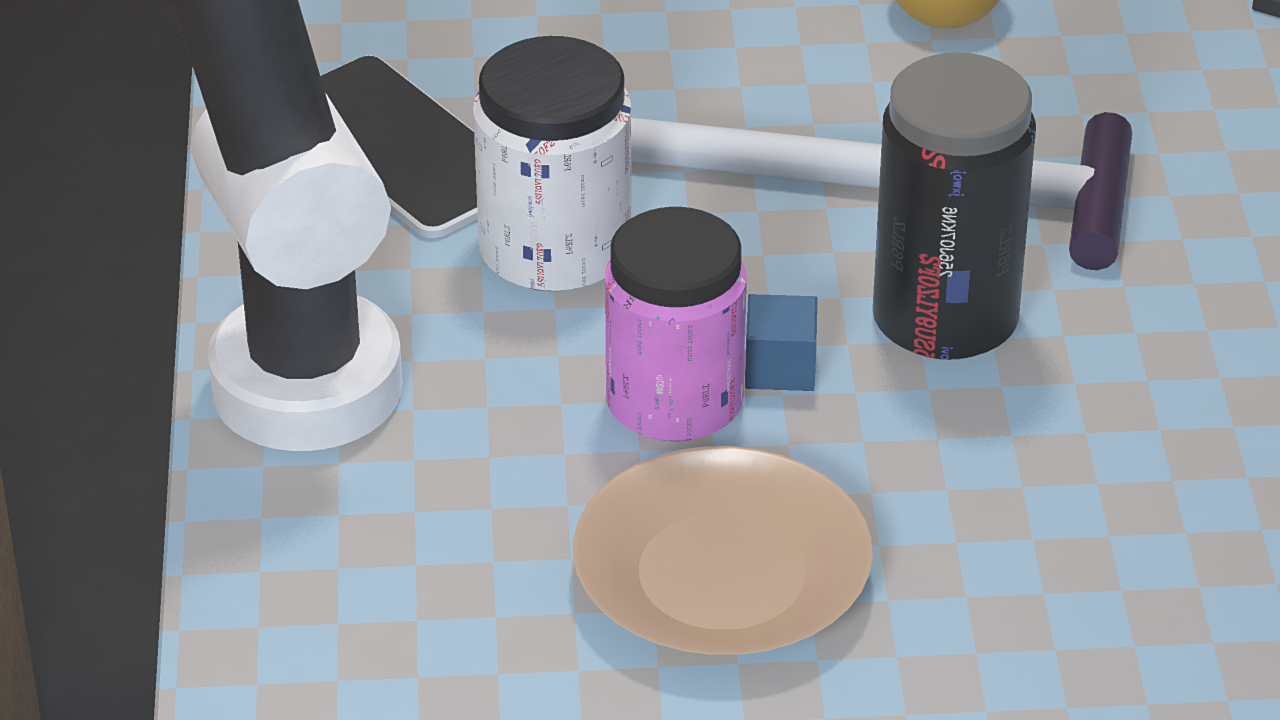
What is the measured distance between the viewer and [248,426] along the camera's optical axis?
73.19 inches

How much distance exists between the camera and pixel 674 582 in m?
1.786

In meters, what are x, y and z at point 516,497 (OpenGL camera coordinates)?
(-0.063, -0.070, -1.839)

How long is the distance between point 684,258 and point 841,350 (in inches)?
5.79

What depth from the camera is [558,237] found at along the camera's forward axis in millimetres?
1930

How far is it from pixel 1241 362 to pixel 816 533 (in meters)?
0.272

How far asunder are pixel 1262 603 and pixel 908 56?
481mm

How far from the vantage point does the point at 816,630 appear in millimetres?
1739

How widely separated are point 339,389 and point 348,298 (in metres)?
0.048

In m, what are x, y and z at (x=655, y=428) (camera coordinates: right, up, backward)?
(0.008, -0.035, -1.859)

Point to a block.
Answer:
(781, 342)

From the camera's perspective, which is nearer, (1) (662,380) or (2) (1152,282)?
(1) (662,380)

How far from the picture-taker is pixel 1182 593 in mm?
1786

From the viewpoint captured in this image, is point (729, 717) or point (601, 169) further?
point (601, 169)

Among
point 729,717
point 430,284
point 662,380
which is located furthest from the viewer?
point 430,284

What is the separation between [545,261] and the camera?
1.941 metres

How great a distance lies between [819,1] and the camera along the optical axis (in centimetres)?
216.8

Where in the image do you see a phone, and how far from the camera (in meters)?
(408, 145), 2.048 meters

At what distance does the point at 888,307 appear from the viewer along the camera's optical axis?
6.269 ft
